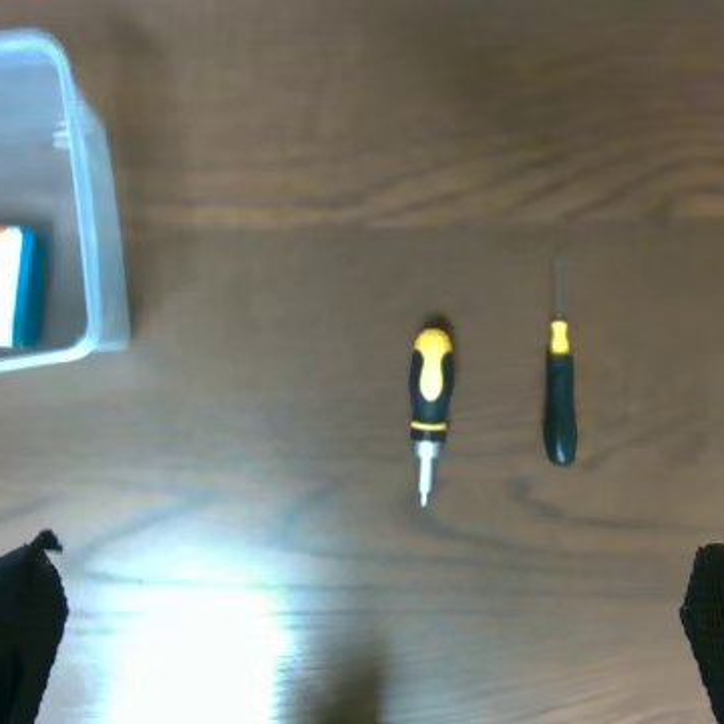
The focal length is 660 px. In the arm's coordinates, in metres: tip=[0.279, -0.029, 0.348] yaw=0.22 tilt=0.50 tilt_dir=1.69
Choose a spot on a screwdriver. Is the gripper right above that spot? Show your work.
Screwdriver: pixel (435, 348)
Going straight down, the gripper lands at: (342, 446)
Error right in the image: about 0.062 m
Error up in the image: about 0.066 m
Image right, in the arm's axes = (cos(yaw), sin(yaw)) = (cos(0.22), sin(0.22)) = (0.976, 0.218)
Image up, in the arm's axes = (-sin(yaw), cos(yaw)) = (-0.218, 0.976)
Move = error right * image right + error up * image up = 0.062 * (0.976, 0.218) + 0.066 * (-0.218, 0.976) = (0.046, 0.078) m
New position = tip + move = (0.279, -0.029) + (0.046, 0.078) = (0.325, 0.049) m
Distance to move = sqrt(0.046^2 + 0.078^2) = 0.091 m
Lined up (within 0.02 m)? 0.091 >= 0.02, so no
